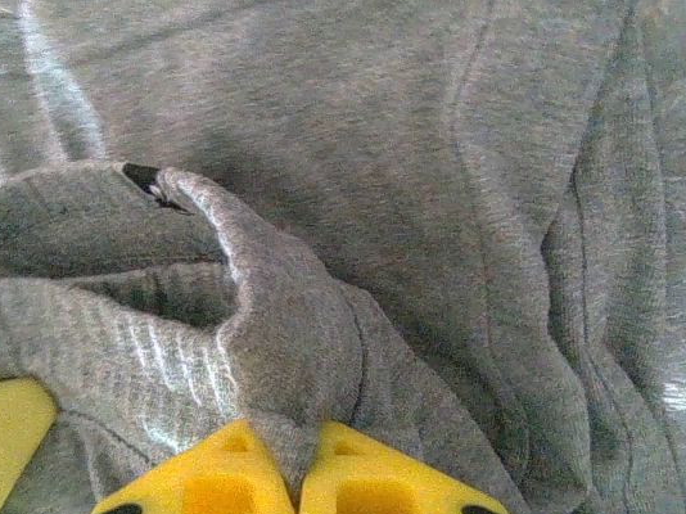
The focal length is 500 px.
Is the robot's tool lined up with the trousers at x=281, y=329, allowing 4 centimetres of error? Yes or no? Answer: yes
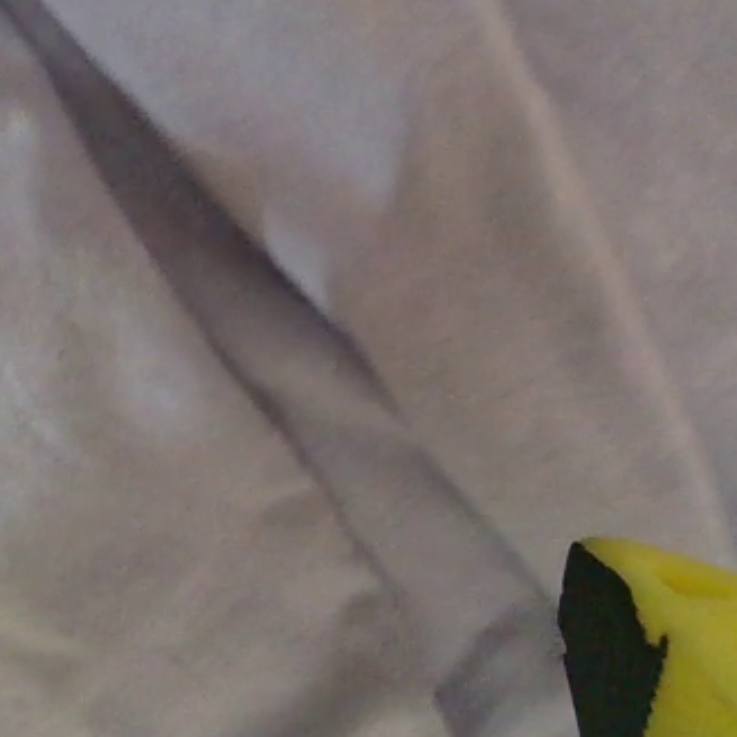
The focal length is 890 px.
Is the robot's tool lined up with the purple shirt at x=223, y=171, allowing 1 centimetre of error? Yes or no? Answer: no
